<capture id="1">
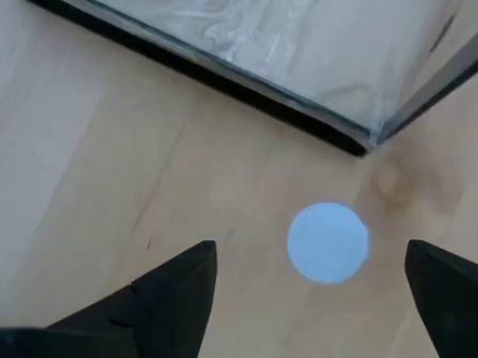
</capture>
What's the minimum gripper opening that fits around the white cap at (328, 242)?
26mm
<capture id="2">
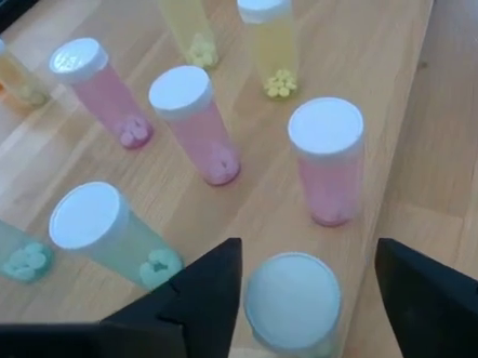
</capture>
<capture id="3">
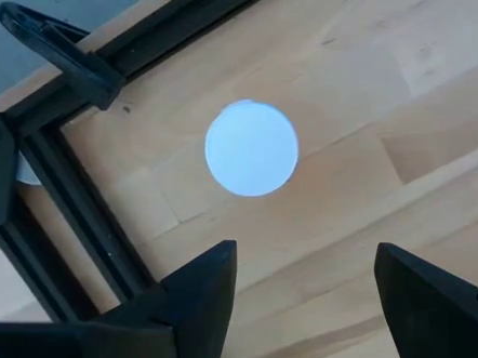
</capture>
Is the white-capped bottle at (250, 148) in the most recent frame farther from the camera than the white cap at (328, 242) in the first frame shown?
yes
